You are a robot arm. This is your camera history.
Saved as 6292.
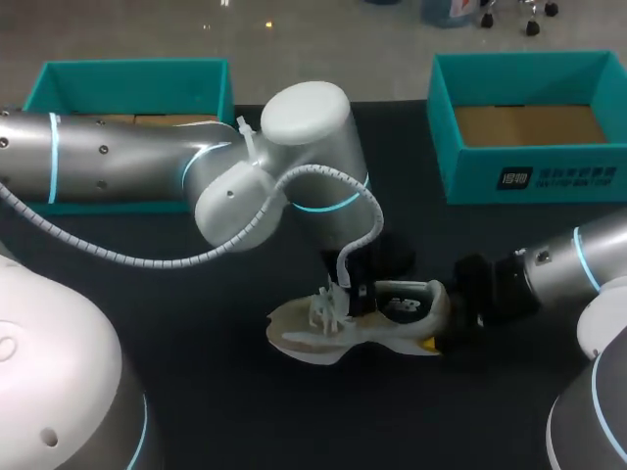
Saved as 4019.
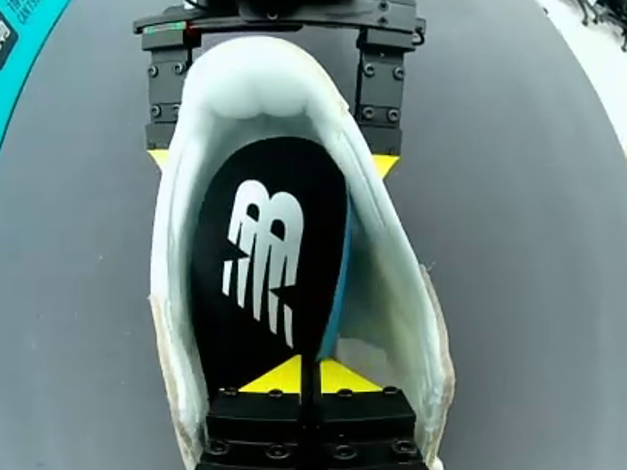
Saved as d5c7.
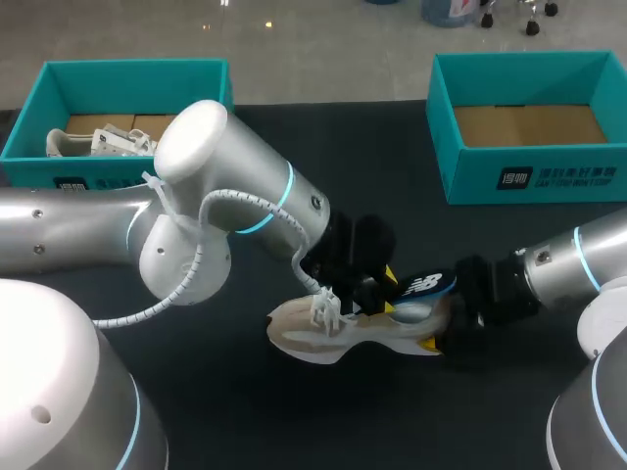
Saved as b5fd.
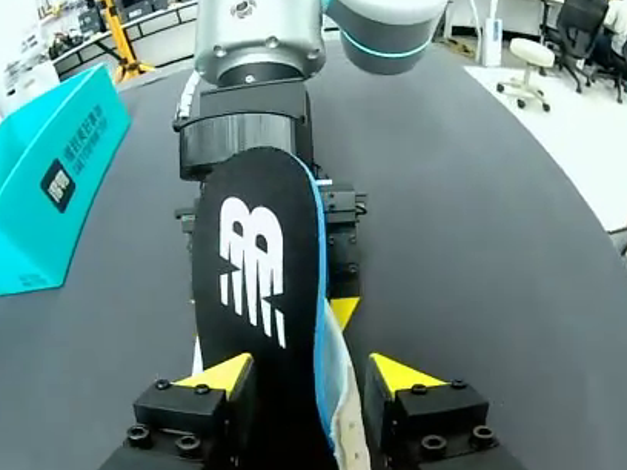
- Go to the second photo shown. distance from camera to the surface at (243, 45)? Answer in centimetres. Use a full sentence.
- Seen from the camera, the surface at (243, 45) lies at a depth of 8.2 centimeters.
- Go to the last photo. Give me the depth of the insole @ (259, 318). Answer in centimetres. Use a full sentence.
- Looking through the camera, the insole @ (259, 318) is about 12.2 centimeters away.
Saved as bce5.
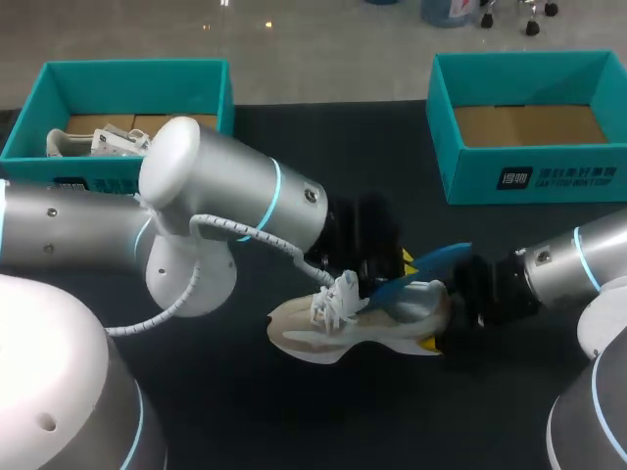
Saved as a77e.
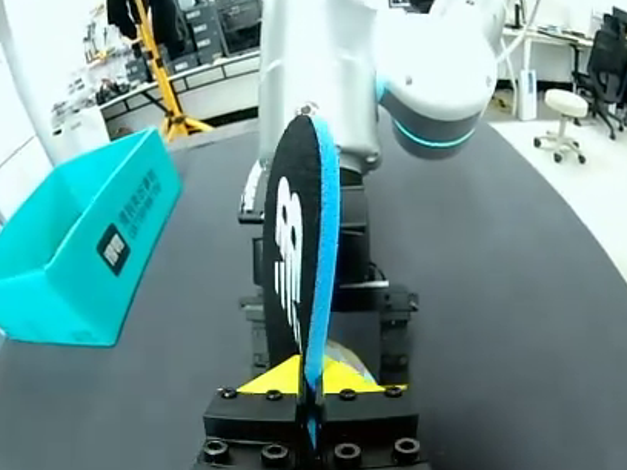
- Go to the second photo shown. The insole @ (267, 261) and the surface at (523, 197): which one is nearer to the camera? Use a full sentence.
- Checking the insole @ (267, 261) against the surface at (523, 197), the one with less depth is the insole @ (267, 261).
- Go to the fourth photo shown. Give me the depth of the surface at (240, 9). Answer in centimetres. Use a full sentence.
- As far as I can tell, the surface at (240, 9) is 16.8 centimeters from the camera.
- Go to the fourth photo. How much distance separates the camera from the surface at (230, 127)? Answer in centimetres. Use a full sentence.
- Along the camera's viewing axis, the surface at (230, 127) is 14.5 centimeters out.
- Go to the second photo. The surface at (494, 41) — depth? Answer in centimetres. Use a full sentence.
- The estimated depth of the surface at (494, 41) from the camera is 25.1 centimeters.
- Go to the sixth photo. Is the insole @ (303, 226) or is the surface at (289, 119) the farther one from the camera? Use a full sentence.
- Between the surface at (289, 119) and the insole @ (303, 226), the one that lies farther from the camera is the surface at (289, 119).
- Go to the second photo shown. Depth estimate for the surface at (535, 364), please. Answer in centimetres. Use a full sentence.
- In camera coordinates, the surface at (535, 364) has a depth of 17.3 centimeters.
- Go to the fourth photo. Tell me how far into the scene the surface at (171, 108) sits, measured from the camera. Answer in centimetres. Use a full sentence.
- The estimated depth of the surface at (171, 108) from the camera is 53.6 centimeters.
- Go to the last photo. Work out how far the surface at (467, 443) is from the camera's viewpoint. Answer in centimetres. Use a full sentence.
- The camera sees the surface at (467, 443) at a depth of 20.9 centimeters.
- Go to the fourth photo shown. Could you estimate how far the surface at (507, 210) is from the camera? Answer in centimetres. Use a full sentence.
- The image puts the surface at (507, 210) at a depth of 30.9 centimeters.
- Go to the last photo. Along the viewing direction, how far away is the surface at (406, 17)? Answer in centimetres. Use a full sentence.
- In camera coordinates, the surface at (406, 17) has a depth of 22.7 centimeters.
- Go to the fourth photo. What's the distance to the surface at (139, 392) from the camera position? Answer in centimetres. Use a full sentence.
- Seen from the camera, the surface at (139, 392) lies at a depth of 23.1 centimeters.
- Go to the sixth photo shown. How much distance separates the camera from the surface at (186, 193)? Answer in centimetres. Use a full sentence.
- As far as I can tell, the surface at (186, 193) is 59.1 centimeters from the camera.
